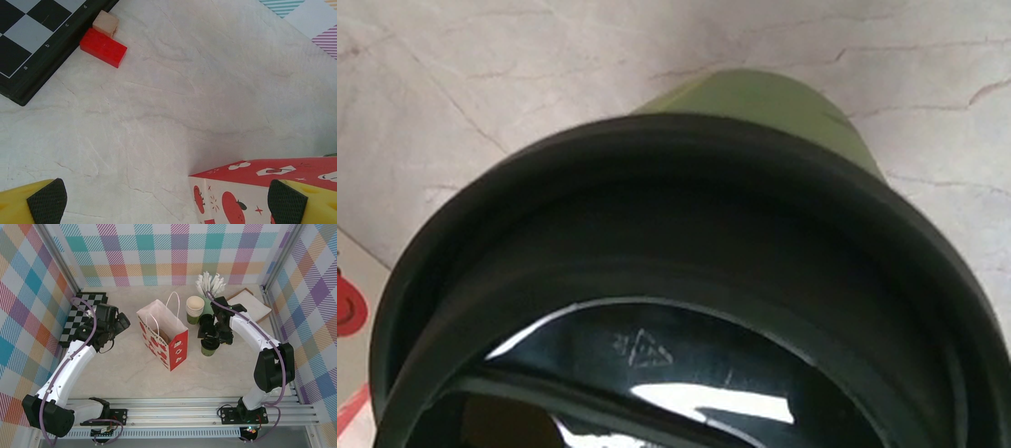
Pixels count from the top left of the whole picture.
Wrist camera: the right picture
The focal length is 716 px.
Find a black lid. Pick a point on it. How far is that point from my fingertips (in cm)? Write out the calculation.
Where the fingertips would meet: pixel (690, 444), depth ≈ 9.3 cm
Black lid: pixel (688, 374), depth ≈ 7.9 cm
Ahead = object depth - fingertip depth = 7.9 - 9.3 = -1.4 cm
Right of the fingertips ≈ 0.0 cm
Down from the fingertips ≈ -1.3 cm
Straight-line distance = √(ahead² + right² + down²) = √((-1.4)² + 0.0² + (-1.3)²) = 1.9 cm
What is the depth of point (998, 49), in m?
0.174
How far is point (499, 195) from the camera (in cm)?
8.7
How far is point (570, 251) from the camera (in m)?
0.077
